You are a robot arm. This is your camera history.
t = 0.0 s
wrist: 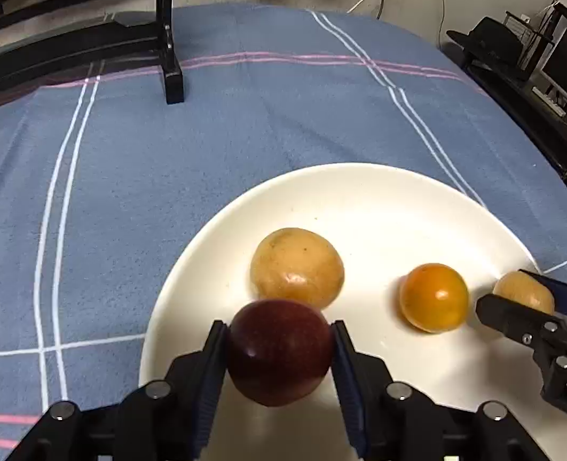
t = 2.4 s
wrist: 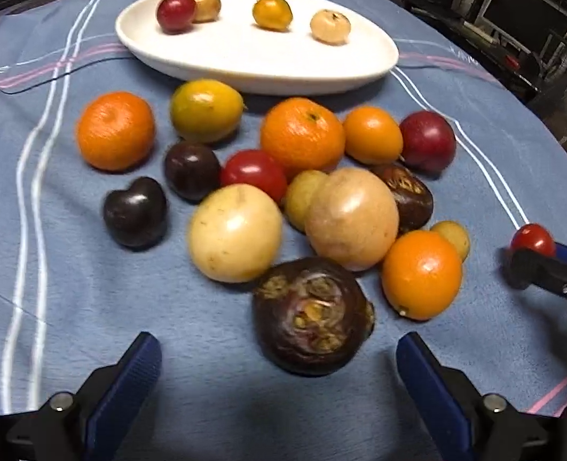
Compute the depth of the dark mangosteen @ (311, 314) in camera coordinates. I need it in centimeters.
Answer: 11.2 centimeters
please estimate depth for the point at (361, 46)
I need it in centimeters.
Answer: 29.3 centimeters
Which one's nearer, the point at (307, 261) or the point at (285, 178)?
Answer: the point at (307, 261)
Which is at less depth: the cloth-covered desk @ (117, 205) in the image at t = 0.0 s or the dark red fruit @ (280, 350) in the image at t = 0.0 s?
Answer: the dark red fruit
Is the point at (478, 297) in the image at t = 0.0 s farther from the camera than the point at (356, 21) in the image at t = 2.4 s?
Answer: no
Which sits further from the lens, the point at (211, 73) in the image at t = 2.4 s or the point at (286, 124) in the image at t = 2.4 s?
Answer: the point at (211, 73) in the image at t = 2.4 s
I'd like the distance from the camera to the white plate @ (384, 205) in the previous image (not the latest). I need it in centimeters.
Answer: 20.0 centimeters
